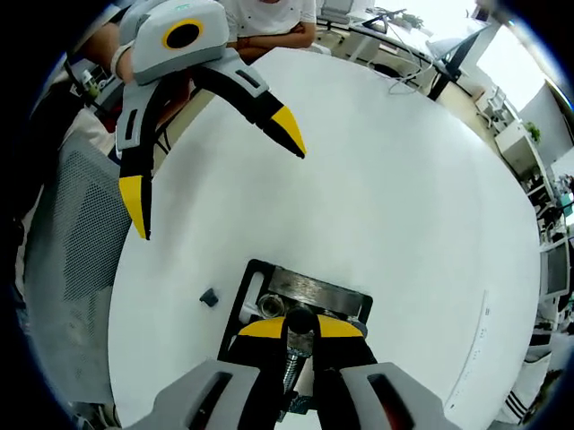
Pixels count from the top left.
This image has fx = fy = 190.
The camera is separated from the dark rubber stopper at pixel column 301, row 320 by 116 millimeters.
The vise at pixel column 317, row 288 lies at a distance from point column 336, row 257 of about 57 millimeters.
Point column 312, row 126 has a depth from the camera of 244 millimeters.
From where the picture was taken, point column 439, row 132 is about 281 millimeters away.
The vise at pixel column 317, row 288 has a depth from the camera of 147 millimeters.
